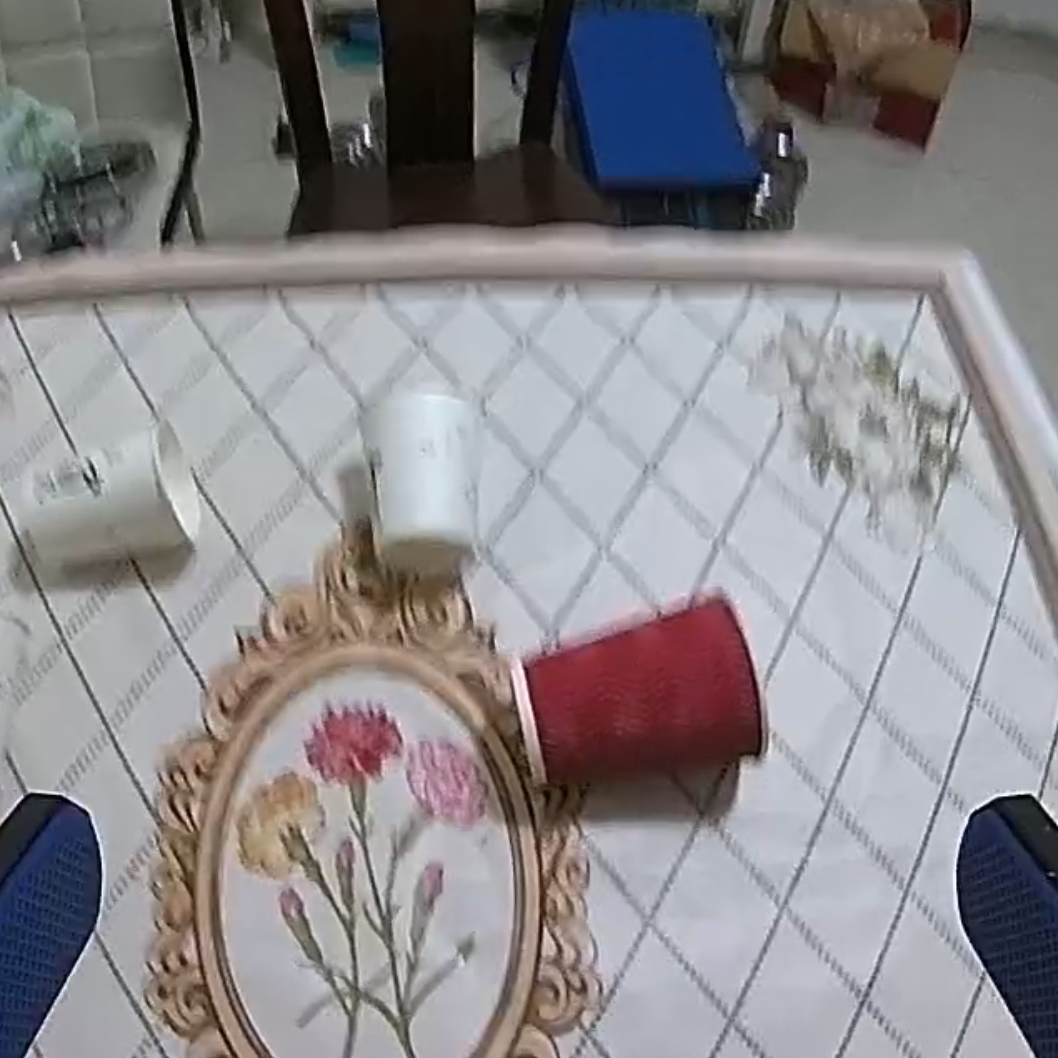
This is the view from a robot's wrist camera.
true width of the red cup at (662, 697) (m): 0.071
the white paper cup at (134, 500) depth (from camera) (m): 0.521
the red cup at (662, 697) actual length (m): 0.109
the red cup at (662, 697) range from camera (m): 0.460
